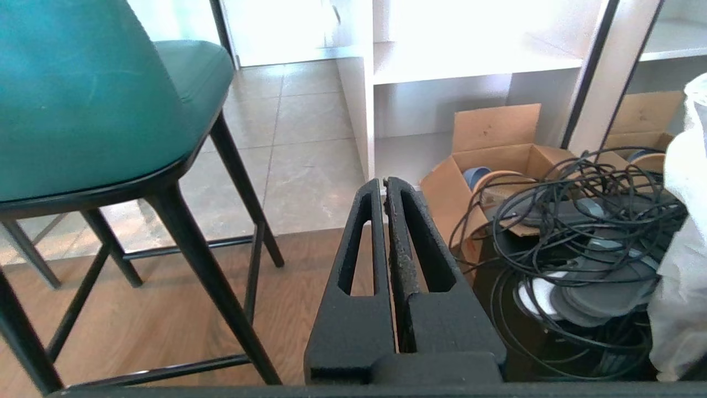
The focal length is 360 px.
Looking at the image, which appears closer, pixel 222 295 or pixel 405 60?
pixel 222 295

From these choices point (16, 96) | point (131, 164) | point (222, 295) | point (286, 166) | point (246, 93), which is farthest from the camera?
point (246, 93)

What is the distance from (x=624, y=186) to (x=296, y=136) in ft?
4.164

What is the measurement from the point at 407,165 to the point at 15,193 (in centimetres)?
94.0

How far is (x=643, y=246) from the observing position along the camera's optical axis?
0.517 metres

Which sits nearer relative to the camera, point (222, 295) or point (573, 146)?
point (222, 295)

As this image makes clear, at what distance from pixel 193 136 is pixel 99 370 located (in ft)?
2.263

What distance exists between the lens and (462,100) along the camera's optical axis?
4.125 ft

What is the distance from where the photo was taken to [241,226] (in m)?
1.150

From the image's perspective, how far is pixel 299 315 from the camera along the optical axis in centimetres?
86.7

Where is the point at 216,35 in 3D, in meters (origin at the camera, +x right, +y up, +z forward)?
(-0.892, 1.065, 2.268)

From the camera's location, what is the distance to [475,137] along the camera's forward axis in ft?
3.137

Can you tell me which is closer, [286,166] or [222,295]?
[222,295]

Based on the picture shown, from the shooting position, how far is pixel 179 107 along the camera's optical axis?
399mm

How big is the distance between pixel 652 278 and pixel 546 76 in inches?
28.74

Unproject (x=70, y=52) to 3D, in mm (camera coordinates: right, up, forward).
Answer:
(-233, 122, 287)

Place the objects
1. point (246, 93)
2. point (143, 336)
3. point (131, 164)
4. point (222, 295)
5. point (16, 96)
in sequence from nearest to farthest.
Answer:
point (16, 96)
point (131, 164)
point (222, 295)
point (143, 336)
point (246, 93)

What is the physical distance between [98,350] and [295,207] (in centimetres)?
64.6

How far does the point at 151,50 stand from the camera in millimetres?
344

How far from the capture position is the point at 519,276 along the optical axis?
0.556 meters

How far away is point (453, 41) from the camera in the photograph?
3.472ft

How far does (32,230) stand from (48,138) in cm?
118.8

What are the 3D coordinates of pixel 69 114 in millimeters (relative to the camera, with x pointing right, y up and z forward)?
(-256, 77, 314)
